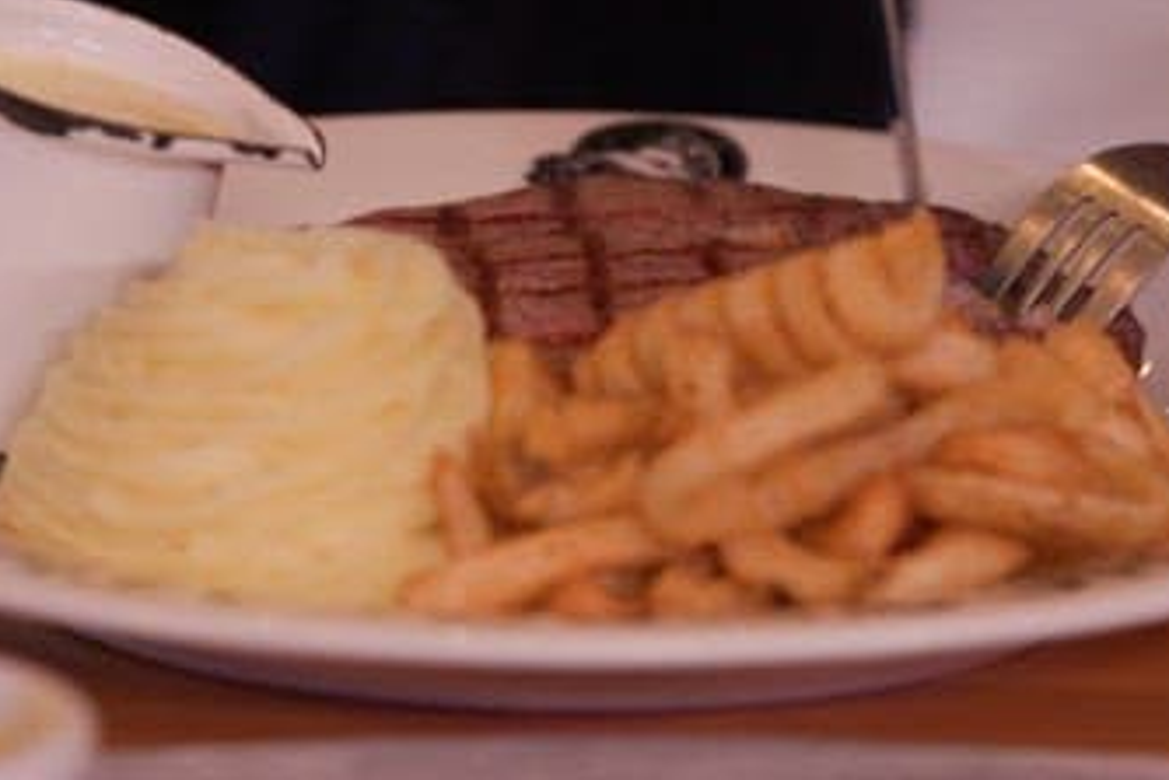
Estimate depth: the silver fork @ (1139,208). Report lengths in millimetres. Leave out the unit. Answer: 878
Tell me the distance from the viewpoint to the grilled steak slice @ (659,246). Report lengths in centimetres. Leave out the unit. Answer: 84.6
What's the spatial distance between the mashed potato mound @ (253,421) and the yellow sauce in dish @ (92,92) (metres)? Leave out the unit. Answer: 0.097
